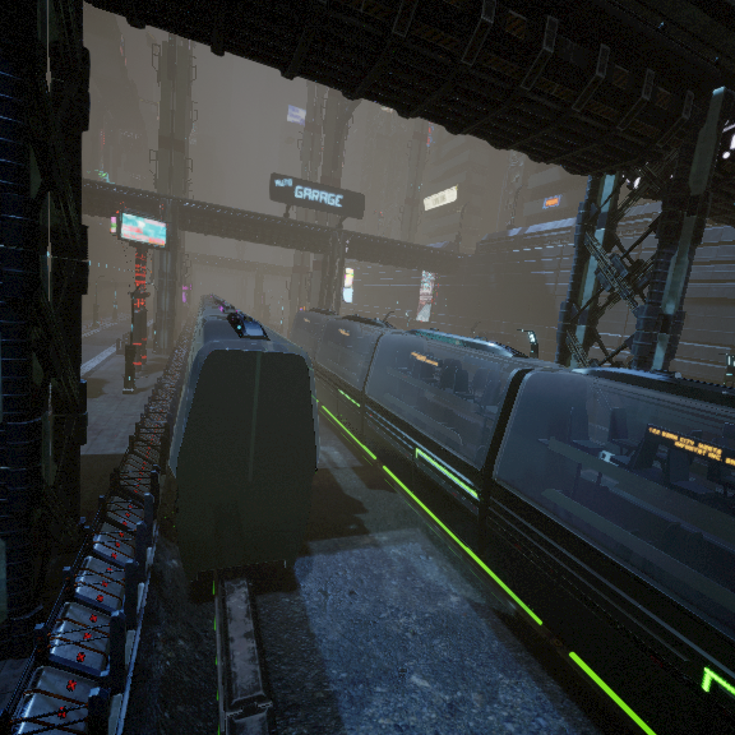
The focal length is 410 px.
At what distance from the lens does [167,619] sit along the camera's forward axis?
8.04 meters

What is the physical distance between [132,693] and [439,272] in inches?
1591

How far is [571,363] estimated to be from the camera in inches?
524

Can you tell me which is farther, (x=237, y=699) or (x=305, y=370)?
(x=305, y=370)

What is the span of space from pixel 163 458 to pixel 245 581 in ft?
17.7

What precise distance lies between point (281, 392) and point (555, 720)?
26.0 feet

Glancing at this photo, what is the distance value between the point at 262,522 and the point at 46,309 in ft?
18.2

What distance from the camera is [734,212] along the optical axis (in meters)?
12.5

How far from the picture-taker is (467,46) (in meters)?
6.96

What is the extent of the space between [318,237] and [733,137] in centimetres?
3019

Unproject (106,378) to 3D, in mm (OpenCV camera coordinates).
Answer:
(-14966, 626, 24030)

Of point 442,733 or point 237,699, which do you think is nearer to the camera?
point 237,699

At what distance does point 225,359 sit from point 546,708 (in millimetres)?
8898

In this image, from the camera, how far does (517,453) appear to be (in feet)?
31.0

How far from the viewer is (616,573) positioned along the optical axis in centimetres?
657

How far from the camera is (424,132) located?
58969 mm

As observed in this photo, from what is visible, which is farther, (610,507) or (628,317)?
(628,317)

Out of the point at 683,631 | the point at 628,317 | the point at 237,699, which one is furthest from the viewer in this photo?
the point at 628,317

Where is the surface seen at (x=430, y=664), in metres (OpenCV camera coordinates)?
(1.28, 5.98, 8.14)

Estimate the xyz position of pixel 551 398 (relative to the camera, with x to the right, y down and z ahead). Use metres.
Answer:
(4.39, 0.74, 9.55)

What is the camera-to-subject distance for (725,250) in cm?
1999

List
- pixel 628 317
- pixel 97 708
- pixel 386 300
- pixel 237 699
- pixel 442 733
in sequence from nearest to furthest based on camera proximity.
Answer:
pixel 97 708 → pixel 237 699 → pixel 442 733 → pixel 628 317 → pixel 386 300

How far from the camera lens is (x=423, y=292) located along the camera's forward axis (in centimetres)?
4775
